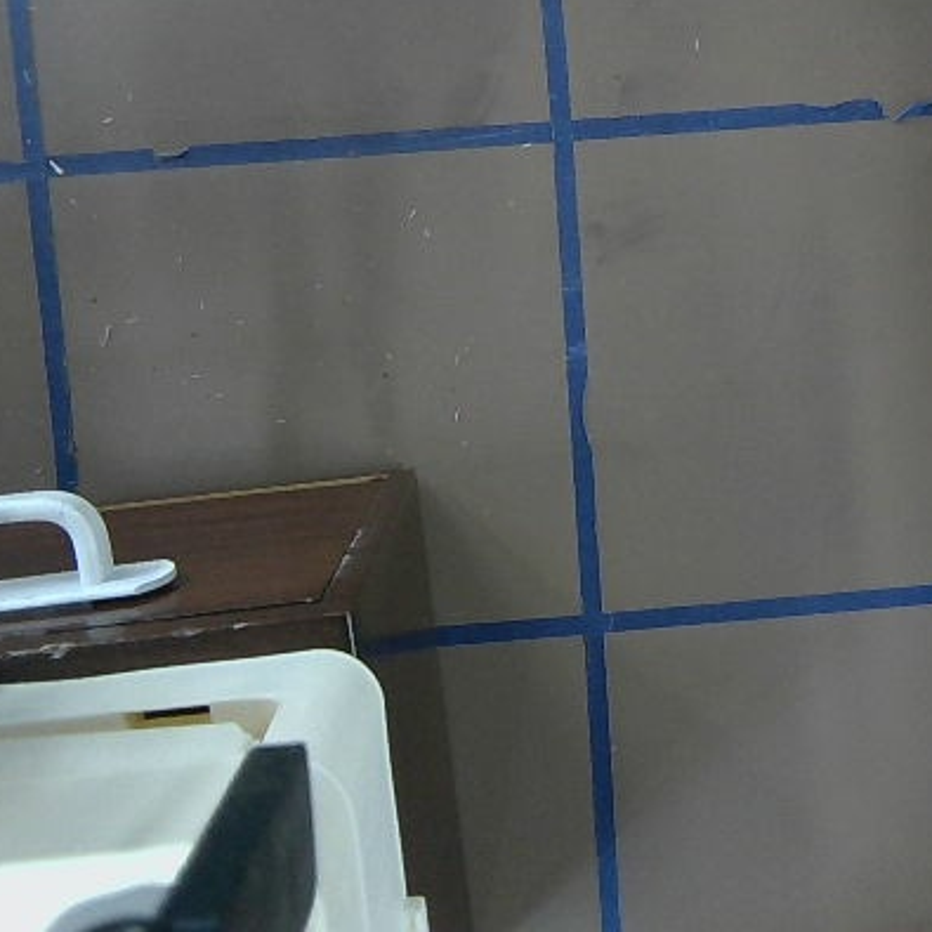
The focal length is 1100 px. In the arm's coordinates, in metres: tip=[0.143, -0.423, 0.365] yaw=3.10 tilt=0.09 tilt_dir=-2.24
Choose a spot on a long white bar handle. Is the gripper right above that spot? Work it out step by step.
Long white bar handle: pixel (95, 579)
Spot straight below the gripper: (545, 467)
Error right in the image ≈ -0.157 m
Error up in the image ≈ -0.015 m
Image right, in the arm's axes = (cos(yaw), sin(yaw)) = (cos(3.10), sin(3.10)) = (-0.999, 0.042)
Image up, in the arm's axes = (-sin(yaw), cos(yaw)) = (-0.042, -0.999)
Move = error right × image right + error up × image up = -0.157 × (-0.999, 0.042) + (-0.015) × (-0.042, -0.999) = (0.157, 0.008) m
Goal = tip + move = (0.143, -0.423) + (0.157, 0.008) = (0.300, -0.415) m
Distance to move = √(0.157² + 0.008²) = 0.157 m
Lined up (within 0.02 m)? 0.157 ≥ 0.02, so no
